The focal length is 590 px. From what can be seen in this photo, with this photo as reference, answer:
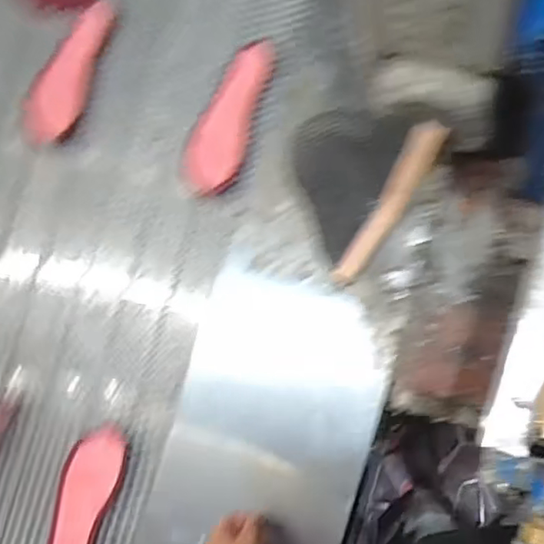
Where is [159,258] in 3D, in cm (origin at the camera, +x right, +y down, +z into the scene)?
(-15.1, -1.5, 86.9)

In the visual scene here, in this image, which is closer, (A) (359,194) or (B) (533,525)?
(B) (533,525)

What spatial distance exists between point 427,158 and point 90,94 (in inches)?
20.01

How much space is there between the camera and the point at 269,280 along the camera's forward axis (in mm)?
769

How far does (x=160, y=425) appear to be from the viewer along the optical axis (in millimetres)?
817

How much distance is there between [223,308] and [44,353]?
0.29 m

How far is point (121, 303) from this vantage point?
0.87 meters

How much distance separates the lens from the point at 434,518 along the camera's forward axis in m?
0.67

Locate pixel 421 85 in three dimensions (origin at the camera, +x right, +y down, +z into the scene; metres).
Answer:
(0.155, -0.189, 0.609)

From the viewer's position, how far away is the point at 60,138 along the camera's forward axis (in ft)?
3.02

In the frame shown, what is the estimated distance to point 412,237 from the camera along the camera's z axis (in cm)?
73.1

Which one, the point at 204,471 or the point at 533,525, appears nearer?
the point at 533,525

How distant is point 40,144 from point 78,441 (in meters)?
0.42

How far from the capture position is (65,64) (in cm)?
92.8

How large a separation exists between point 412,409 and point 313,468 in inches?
5.59

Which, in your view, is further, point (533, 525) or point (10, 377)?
point (10, 377)

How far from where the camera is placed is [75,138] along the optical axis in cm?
92.8

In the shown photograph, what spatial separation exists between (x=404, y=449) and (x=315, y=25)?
0.92 m

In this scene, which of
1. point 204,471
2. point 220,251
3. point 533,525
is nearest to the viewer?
point 533,525

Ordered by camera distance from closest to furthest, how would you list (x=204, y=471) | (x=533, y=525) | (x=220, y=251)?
(x=533, y=525), (x=204, y=471), (x=220, y=251)

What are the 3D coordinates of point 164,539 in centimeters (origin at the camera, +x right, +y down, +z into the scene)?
(-13.6, 34.6, 76.5)

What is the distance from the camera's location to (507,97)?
1.891 feet

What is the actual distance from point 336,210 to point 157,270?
0.27 meters
